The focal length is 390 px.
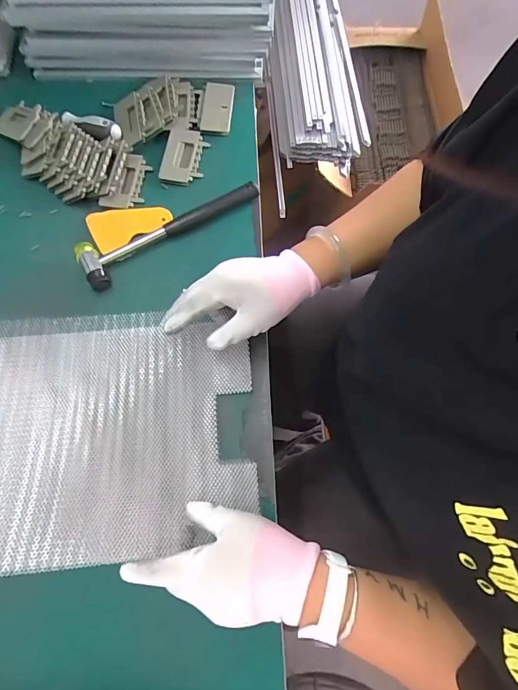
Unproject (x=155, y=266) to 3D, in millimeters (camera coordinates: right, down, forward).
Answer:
(-139, -106, 523)

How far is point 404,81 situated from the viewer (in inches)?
40.18

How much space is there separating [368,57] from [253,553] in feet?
4.03

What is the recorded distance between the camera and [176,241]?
500mm

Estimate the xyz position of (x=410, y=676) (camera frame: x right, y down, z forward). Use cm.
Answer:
(12.0, 26.3, 30.6)

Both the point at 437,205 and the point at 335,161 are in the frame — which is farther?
the point at 335,161

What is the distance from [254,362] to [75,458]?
0.21m

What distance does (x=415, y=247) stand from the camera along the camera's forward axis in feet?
1.00

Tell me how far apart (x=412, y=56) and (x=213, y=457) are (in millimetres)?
1212

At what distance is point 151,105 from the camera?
543 millimetres

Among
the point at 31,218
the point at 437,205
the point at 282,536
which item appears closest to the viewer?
the point at 437,205

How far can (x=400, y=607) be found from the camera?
31.8 cm

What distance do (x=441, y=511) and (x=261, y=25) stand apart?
59.5 centimetres

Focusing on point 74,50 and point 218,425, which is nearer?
point 218,425

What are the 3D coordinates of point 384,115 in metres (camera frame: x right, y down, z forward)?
(0.336, -0.617, 1.038)

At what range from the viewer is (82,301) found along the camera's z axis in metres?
0.52

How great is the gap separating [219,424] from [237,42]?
51.3cm

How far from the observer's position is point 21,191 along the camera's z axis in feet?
1.70

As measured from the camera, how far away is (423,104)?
1043 mm

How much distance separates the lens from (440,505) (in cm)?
25.6

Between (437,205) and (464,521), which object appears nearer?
(464,521)

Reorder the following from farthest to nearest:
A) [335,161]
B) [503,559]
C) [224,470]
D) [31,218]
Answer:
[335,161] > [31,218] > [224,470] > [503,559]

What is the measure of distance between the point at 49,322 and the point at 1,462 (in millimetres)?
150
